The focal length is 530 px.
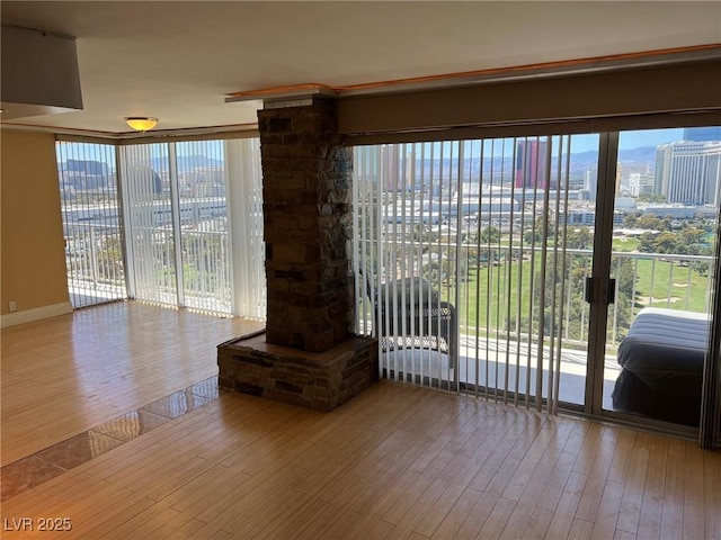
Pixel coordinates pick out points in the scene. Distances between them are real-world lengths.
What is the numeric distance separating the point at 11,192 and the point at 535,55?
5887 millimetres

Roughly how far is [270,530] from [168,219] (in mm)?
5147

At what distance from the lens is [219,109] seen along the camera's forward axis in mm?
4680

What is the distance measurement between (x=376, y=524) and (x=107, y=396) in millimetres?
2600

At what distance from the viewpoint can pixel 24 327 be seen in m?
6.07

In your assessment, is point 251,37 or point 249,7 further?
point 251,37

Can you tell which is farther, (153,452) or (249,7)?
(153,452)

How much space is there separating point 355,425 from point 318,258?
48.9 inches

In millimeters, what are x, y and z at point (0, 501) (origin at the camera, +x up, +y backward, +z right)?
(-1213, -2773, -1885)

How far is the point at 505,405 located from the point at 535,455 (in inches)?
27.5

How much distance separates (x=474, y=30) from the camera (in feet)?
7.61

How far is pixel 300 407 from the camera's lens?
388cm

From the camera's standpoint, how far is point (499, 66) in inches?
122

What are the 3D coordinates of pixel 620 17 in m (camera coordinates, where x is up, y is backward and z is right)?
(1.03, -2.15, 1.06)

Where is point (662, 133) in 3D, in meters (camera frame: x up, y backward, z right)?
(0.82, -3.19, 1.82)

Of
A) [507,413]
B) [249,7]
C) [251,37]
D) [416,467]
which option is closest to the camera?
[249,7]

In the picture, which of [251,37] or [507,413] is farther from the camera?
[507,413]

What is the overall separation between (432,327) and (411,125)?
1.53m

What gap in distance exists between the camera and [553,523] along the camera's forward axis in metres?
2.55

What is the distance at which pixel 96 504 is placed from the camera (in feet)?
8.97

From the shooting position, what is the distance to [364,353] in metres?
4.17

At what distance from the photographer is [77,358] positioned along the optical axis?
16.5 feet

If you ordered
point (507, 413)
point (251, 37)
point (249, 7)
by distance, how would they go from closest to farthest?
point (249, 7), point (251, 37), point (507, 413)
